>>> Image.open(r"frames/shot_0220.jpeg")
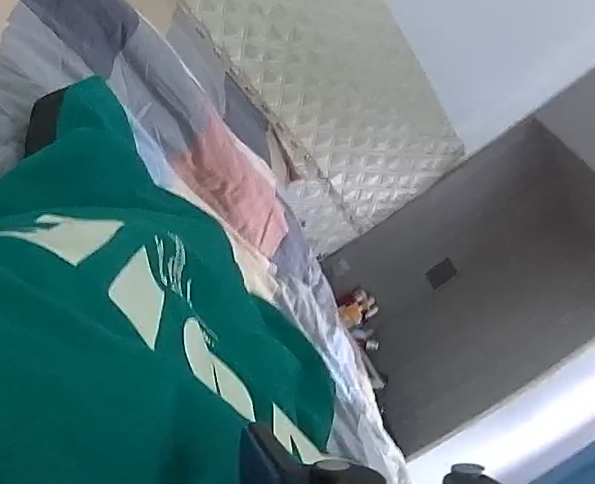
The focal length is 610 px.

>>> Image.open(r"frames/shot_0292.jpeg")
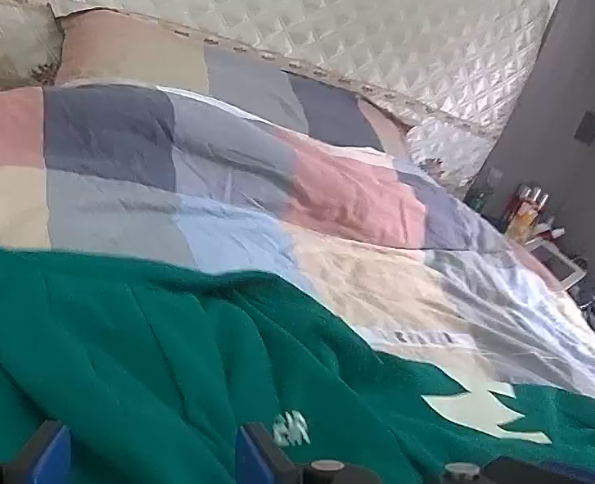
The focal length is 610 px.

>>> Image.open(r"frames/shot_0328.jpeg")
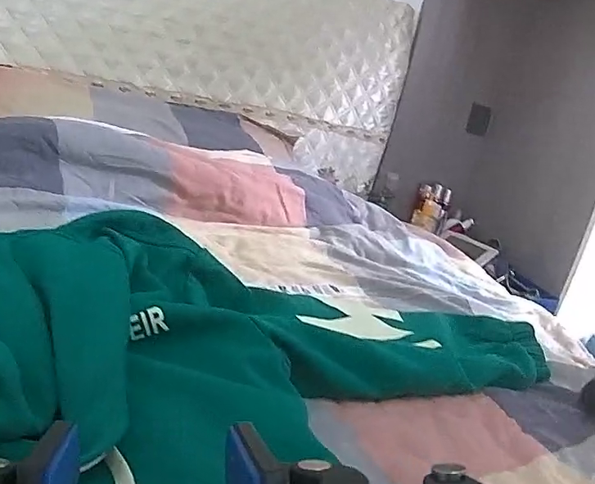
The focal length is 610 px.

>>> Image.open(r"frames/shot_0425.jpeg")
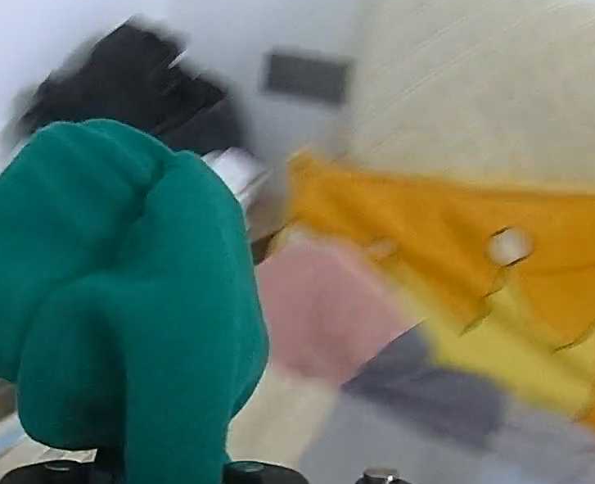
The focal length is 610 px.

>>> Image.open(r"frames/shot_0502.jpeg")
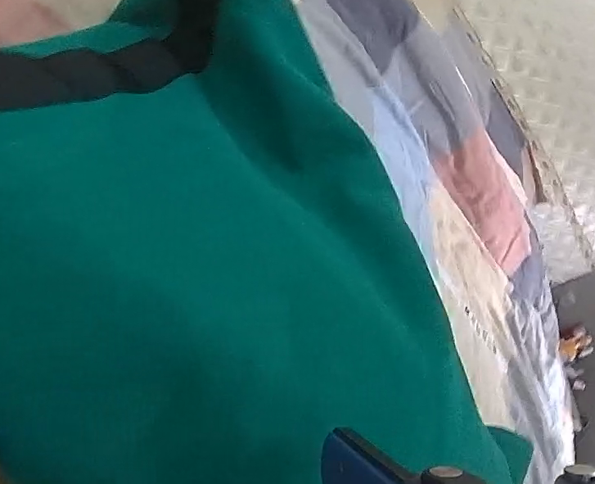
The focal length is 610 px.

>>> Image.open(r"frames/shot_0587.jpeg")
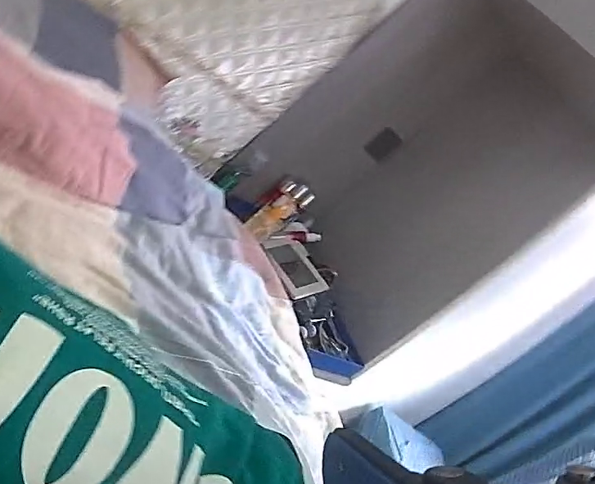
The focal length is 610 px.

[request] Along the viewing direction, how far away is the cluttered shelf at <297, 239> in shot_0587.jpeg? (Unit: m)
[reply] 1.54 m.
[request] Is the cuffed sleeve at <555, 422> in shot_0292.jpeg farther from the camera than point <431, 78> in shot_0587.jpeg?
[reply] No.
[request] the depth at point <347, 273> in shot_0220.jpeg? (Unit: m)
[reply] 1.74 m.
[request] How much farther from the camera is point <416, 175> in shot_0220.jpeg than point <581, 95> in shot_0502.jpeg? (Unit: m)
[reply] 0.36 m.
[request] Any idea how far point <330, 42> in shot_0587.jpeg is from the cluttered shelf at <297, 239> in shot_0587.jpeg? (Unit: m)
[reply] 0.51 m.
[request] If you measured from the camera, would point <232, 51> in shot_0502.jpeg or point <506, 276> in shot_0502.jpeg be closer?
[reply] Point <232, 51> in shot_0502.jpeg.
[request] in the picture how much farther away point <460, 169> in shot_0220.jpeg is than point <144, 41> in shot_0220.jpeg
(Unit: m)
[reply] 0.79 m.
